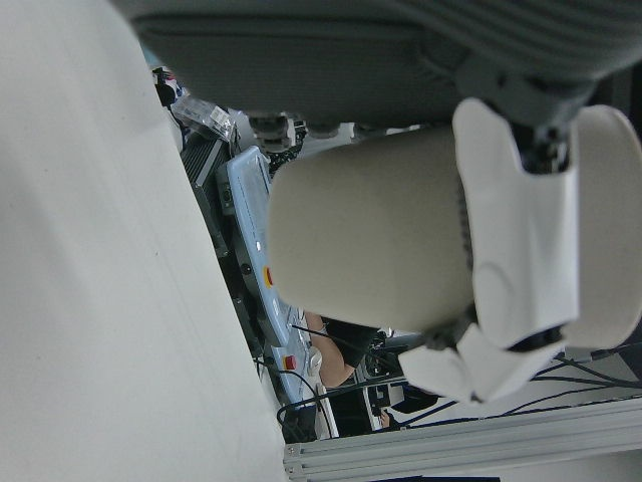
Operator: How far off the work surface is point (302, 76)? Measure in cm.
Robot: 19.7
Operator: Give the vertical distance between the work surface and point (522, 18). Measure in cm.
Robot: 22.9
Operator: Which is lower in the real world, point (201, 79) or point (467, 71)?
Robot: point (201, 79)
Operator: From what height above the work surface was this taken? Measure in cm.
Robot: 20.8
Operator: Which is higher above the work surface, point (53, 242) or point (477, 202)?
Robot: point (477, 202)
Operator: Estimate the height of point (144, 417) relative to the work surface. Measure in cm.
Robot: 0.0
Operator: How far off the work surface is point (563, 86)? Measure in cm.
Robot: 23.6
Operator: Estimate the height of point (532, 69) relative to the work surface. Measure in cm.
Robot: 23.1
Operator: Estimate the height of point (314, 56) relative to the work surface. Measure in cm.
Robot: 20.0
